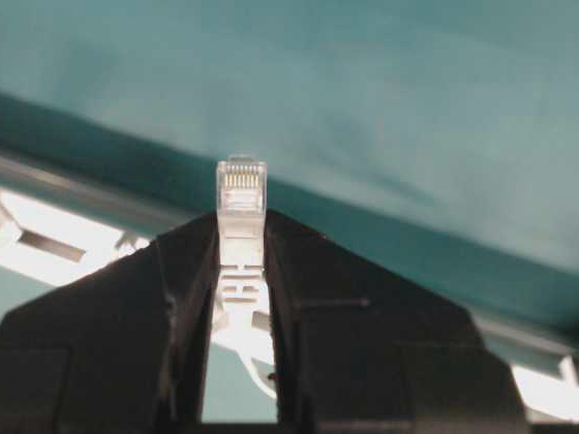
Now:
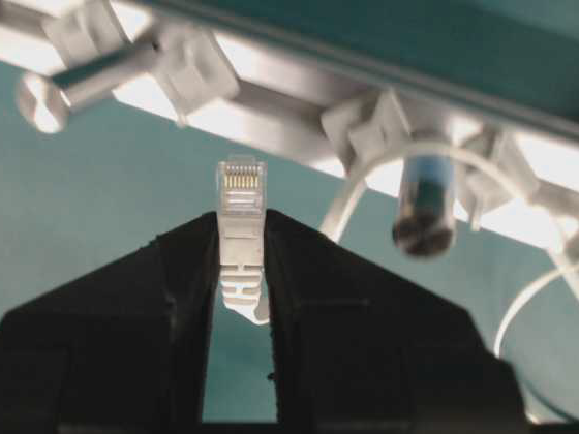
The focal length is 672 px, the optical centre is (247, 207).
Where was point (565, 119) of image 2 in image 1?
[539, 335]
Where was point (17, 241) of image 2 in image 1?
hidden
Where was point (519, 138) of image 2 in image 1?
hidden
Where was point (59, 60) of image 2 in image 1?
hidden
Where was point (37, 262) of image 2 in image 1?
hidden
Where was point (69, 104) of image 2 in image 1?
hidden
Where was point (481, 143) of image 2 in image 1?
hidden
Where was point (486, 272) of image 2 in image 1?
out of view
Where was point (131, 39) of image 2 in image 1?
hidden
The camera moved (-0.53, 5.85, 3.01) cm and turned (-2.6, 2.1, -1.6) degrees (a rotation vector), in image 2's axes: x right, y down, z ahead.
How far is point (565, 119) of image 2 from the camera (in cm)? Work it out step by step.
Same point in image 1: (539, 335)
Lens distortion: small
With the camera's turn undone = (539, 335) rotated by (2.6, -2.1, 1.6) degrees = (505, 310)
Disparity in y = 310 − 119 = 191 px
Pixels from centre = 310 − 207 = 103 px
Depth = (focal length × move down − pixels from centre × move ahead) / disparity = (672 × 5.85 − 103 × 3.01) / 191 = (3931.2 − 310.03) / 191 = 3621.17 / 191 = 19.0 cm
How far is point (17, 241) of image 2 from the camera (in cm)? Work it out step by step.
Same point in image 1: hidden, so can't triangulate
Estimated depth ≈ 26.4 cm
